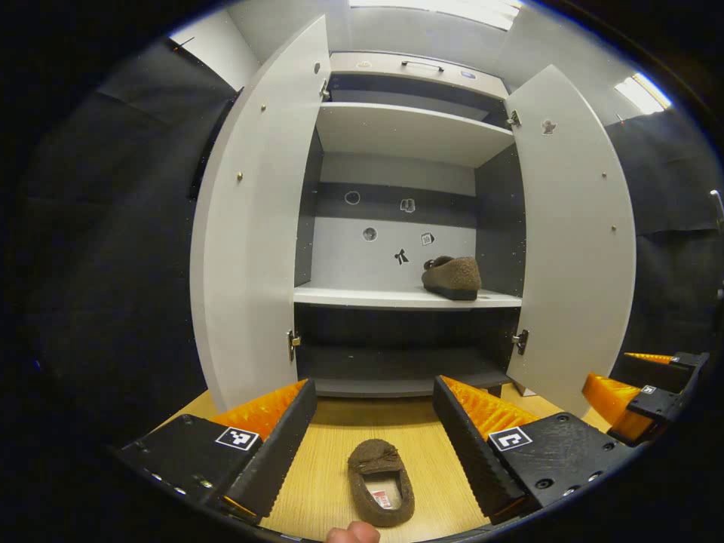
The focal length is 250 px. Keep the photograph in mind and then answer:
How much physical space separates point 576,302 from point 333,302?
0.40m

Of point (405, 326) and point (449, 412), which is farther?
point (405, 326)

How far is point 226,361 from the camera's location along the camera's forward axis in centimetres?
17.9

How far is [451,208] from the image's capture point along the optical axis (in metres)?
0.66

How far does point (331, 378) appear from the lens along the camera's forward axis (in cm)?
41.3

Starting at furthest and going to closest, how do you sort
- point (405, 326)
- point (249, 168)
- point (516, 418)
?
point (405, 326) > point (249, 168) > point (516, 418)

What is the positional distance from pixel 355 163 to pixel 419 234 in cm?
30.4

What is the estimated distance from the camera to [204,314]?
0.15 meters

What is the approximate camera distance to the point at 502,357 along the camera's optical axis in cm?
44.1

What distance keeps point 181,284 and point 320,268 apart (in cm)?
57.1

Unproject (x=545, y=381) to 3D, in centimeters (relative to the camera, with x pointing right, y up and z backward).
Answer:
(31.5, -21.9, -28.4)

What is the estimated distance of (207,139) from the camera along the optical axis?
721 millimetres

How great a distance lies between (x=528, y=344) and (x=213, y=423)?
0.49 meters

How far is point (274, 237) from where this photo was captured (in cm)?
30.5

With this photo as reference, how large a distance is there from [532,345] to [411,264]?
0.42m

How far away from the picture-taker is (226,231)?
0.18 metres

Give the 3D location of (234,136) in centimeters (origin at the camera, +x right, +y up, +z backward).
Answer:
(-11.2, 13.2, -15.6)

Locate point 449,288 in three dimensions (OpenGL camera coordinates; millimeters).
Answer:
(153, -34, -403)

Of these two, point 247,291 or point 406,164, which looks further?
point 406,164

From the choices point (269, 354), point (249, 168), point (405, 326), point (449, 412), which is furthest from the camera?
point (405, 326)

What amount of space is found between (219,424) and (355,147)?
2.356 feet

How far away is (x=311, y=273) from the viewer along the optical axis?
0.67m

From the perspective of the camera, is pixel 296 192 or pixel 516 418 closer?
pixel 516 418
